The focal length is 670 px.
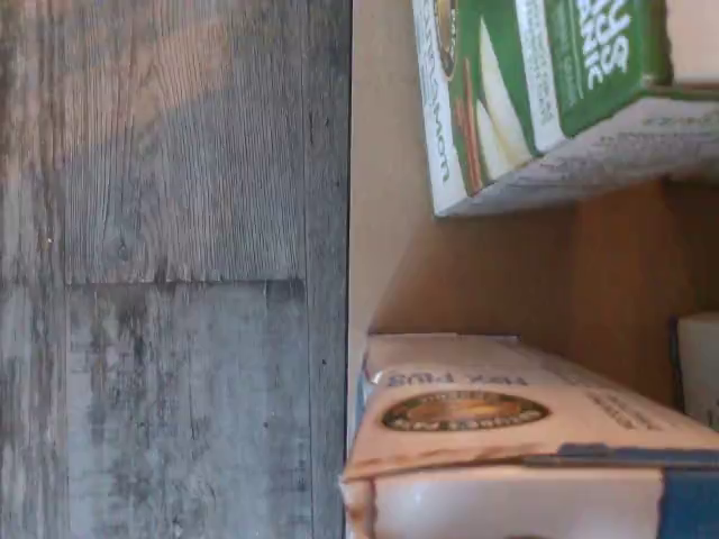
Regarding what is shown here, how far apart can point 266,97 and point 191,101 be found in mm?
42

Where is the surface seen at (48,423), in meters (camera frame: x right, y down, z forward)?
(-0.177, 0.078, 0.376)

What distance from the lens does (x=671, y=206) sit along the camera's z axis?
0.306m

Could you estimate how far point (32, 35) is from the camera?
37.9 centimetres

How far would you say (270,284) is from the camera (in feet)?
1.244

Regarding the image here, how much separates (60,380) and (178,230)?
10.5cm

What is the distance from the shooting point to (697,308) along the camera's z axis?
30.3 centimetres

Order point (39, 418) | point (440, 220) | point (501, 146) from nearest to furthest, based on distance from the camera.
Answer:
point (501, 146) → point (440, 220) → point (39, 418)

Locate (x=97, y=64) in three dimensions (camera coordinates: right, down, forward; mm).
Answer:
(-151, -120, 379)

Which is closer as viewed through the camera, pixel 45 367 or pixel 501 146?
pixel 501 146

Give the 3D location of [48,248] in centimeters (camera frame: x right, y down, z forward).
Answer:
(-17.7, -1.8, 37.7)

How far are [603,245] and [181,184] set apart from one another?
22.6cm

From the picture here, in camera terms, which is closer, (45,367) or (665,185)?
(665,185)

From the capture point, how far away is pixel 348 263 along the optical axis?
1.004 feet

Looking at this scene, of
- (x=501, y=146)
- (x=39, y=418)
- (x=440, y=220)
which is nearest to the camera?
(x=501, y=146)

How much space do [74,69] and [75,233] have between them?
3.58 inches

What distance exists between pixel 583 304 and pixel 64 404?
28.0cm

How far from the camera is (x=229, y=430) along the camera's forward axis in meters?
0.378

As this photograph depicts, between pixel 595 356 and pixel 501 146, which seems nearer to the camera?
pixel 501 146

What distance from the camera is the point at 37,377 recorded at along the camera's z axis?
0.377 metres

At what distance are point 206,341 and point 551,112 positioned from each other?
28.2 centimetres

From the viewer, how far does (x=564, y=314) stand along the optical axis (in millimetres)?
302

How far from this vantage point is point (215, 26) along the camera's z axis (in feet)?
1.247
